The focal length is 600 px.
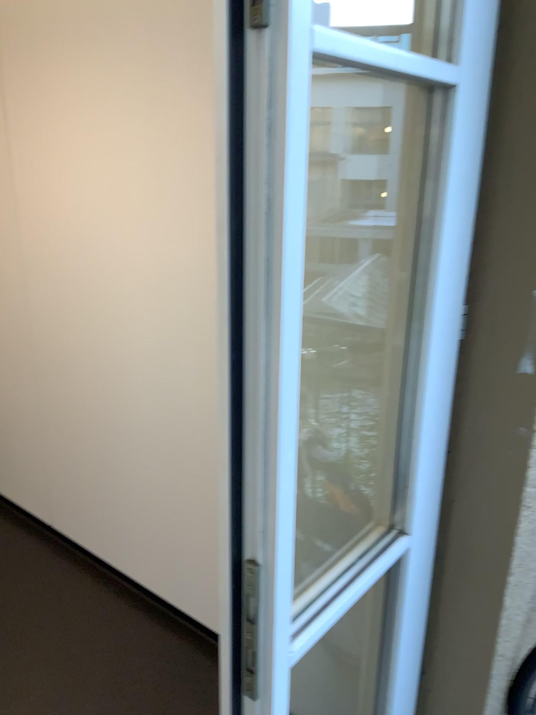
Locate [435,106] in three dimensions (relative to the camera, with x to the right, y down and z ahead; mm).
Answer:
(253, -365, 894)

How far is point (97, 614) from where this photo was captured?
2.19 meters

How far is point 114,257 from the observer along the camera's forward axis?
1.89 m

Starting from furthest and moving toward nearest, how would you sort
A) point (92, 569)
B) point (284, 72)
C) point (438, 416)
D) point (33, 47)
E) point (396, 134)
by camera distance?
point (92, 569) → point (33, 47) → point (438, 416) → point (396, 134) → point (284, 72)

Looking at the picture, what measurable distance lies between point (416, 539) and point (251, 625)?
0.50 metres

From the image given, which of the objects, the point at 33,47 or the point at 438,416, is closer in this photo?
the point at 438,416

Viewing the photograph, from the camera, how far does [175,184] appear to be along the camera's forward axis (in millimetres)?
1648

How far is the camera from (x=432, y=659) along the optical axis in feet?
4.39

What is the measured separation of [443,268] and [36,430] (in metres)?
2.02

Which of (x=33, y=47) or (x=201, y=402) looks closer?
(x=201, y=402)

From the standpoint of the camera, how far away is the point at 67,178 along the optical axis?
1.95m

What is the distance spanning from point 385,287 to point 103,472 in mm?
1474

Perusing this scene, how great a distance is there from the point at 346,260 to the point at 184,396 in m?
0.76

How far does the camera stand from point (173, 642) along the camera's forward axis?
2.08 m

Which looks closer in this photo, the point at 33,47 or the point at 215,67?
the point at 215,67

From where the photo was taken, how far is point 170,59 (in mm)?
1556

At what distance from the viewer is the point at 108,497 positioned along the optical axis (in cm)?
225

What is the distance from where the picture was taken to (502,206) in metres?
1.03

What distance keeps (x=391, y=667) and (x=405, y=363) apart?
0.71 m

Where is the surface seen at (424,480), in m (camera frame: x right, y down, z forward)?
(0.31, 0.26, 1.16)

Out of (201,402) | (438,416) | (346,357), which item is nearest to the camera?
(438,416)

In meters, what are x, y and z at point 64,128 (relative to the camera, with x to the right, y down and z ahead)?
(-0.64, -0.70, 1.89)

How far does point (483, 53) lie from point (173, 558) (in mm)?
1812
